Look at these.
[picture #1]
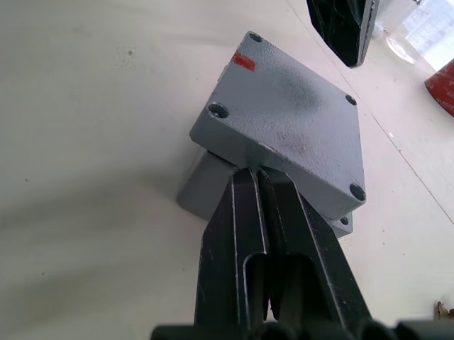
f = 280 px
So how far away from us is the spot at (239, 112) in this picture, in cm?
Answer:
10.4 centimetres
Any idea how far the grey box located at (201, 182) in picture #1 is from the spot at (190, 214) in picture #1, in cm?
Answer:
2.5 centimetres
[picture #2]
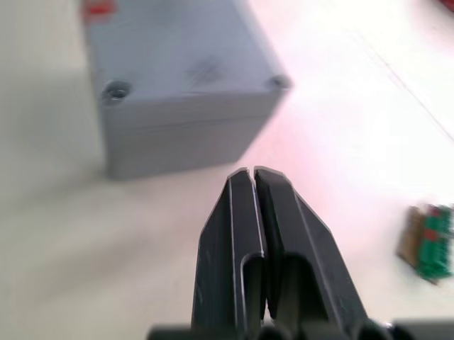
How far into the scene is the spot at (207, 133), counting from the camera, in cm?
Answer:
12.2 centimetres
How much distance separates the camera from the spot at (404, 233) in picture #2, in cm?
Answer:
18.0 centimetres
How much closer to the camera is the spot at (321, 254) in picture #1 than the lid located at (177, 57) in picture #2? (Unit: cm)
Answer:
4.5 centimetres
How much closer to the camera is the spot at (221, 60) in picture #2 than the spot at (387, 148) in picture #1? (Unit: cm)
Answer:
17.1 centimetres
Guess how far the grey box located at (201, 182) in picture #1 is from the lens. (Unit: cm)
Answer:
12.2 centimetres
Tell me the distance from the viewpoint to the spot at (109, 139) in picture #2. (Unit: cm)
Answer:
10.5 centimetres
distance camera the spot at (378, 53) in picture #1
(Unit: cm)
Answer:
45.8 centimetres
